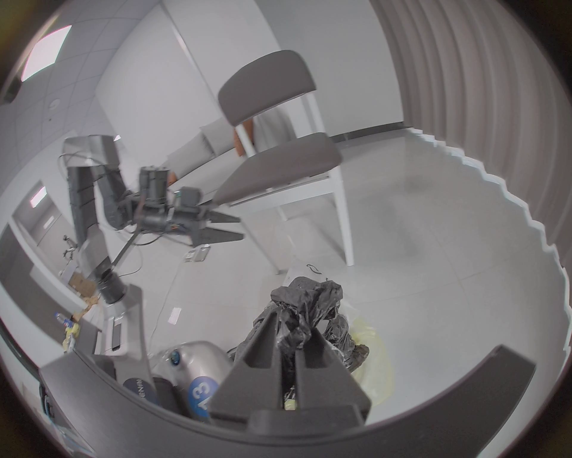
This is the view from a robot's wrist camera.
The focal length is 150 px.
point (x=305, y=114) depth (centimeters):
92.5
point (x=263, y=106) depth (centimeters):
50.8
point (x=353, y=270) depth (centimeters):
57.3
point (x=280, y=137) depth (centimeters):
109.8
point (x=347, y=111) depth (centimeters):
138.1
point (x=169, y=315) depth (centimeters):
75.0
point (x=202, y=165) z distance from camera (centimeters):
167.2
